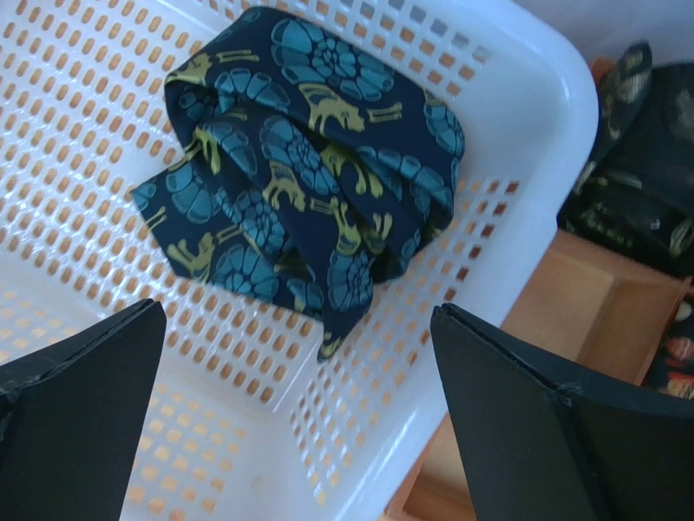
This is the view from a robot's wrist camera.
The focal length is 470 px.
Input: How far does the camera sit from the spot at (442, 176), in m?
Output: 0.218 m.
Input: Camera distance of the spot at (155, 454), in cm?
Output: 22.4 cm.
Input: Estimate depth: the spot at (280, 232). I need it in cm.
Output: 21.6 cm.
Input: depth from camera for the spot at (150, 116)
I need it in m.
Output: 0.266 m.
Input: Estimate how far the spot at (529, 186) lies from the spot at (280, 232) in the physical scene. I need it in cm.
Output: 10.7 cm.
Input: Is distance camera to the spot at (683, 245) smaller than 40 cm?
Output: Yes.
